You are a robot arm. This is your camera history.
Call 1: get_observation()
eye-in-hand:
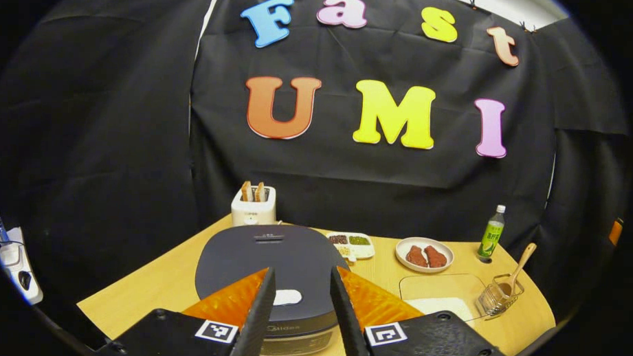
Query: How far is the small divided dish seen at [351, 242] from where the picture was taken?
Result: 72.3 cm
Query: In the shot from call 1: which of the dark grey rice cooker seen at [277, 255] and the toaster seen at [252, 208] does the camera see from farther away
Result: The toaster
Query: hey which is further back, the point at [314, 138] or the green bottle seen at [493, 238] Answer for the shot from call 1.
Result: The point at [314, 138]
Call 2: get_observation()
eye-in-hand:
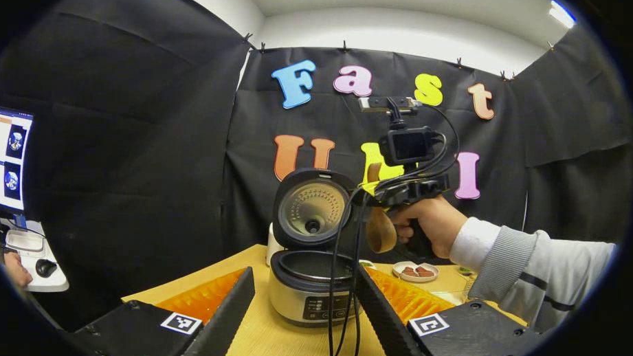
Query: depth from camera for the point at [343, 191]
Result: 54.4 cm
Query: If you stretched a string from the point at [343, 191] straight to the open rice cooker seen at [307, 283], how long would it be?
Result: 27.1 cm
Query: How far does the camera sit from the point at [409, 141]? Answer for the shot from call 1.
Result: 85.4 cm
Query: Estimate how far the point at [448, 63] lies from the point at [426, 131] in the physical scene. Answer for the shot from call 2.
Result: 137.2 cm
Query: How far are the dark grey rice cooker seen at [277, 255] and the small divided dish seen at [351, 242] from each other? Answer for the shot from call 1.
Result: 47.0 cm
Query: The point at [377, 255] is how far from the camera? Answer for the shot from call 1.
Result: 65.0 cm
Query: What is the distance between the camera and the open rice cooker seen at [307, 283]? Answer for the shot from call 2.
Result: 37.2 cm
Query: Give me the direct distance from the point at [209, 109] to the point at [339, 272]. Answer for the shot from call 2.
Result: 100.0 cm
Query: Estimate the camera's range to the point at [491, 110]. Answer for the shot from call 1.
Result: 72.5 cm
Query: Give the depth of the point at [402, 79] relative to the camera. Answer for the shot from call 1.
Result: 80.2 cm
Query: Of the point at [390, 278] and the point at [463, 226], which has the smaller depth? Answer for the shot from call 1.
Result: The point at [390, 278]
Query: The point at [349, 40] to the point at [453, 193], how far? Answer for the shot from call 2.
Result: 135.6 cm
